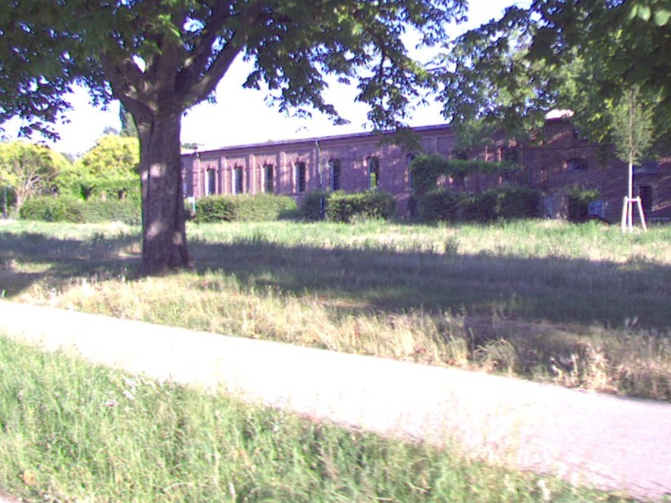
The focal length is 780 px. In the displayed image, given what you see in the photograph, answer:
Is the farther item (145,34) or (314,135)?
(314,135)

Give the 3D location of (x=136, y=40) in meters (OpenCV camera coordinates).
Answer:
(-2.86, -2.97, 11.37)

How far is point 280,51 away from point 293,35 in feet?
8.49

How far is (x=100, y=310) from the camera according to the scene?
33.4 ft

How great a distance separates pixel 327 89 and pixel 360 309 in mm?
11742

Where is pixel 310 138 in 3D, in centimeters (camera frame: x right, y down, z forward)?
(-204, -928, 6556)

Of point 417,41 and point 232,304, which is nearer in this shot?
point 232,304

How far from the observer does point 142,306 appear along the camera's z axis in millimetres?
10197

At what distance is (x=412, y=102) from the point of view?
15.5m

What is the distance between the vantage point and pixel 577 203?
41564 mm

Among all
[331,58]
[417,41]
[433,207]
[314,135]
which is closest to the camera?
[417,41]

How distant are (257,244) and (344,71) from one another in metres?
5.93

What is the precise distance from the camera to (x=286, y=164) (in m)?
68.3

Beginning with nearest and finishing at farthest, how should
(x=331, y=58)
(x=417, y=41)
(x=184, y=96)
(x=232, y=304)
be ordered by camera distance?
(x=232, y=304), (x=184, y=96), (x=417, y=41), (x=331, y=58)

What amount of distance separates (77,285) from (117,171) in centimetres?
7167

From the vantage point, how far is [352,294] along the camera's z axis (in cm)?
935

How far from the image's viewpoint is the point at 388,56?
17.6 metres

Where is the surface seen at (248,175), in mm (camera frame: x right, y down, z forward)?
(-7827, -6837, 71772)

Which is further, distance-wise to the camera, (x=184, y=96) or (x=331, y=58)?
(x=331, y=58)

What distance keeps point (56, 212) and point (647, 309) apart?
64.8m

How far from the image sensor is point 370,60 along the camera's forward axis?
18.0 meters

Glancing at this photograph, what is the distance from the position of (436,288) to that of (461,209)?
29.1m

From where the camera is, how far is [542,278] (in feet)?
35.7
